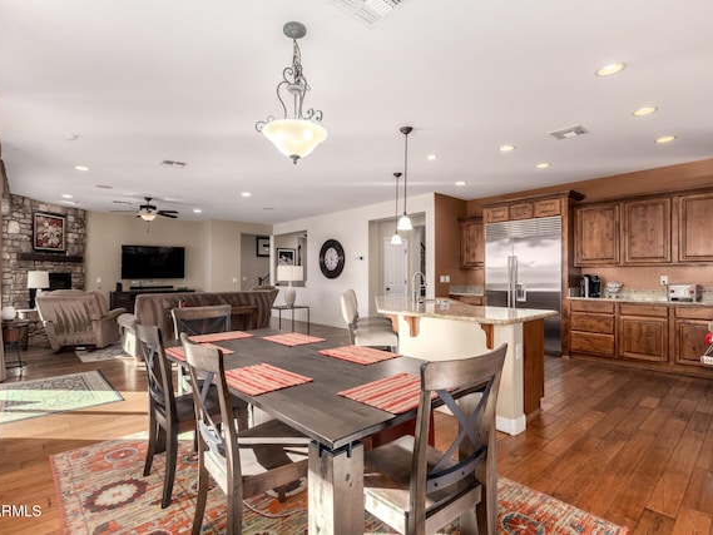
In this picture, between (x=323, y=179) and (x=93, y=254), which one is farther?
(x=93, y=254)

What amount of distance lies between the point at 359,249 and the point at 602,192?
4.36m

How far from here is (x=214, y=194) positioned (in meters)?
6.72

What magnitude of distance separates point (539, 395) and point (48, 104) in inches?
191

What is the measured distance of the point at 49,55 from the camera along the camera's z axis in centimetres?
238

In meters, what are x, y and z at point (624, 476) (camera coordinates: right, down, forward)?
(1.61, 1.26, 2.25)

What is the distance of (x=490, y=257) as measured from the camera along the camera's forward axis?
6.10 metres

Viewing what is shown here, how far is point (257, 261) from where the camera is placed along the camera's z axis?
11395mm

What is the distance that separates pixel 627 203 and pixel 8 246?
10.3 meters

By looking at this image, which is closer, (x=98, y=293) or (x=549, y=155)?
(x=549, y=155)

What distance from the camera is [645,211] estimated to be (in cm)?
490

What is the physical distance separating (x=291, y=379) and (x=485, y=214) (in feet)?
17.4

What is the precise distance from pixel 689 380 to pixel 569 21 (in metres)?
4.31

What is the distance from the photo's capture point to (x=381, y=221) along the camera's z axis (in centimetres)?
776

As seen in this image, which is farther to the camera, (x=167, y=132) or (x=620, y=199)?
(x=620, y=199)

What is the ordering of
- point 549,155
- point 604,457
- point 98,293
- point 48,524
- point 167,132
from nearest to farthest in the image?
1. point 48,524
2. point 604,457
3. point 167,132
4. point 549,155
5. point 98,293

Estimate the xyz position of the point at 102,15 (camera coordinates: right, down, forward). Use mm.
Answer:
(-1392, -1378, 2017)

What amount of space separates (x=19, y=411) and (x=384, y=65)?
164 inches

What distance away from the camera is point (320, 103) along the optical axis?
10.1 feet

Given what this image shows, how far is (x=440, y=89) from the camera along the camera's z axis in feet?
9.35

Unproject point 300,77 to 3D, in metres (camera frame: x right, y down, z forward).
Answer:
(-0.35, -1.18, 2.29)

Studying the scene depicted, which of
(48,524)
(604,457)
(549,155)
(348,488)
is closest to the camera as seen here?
(348,488)

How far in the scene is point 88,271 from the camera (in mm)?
8361
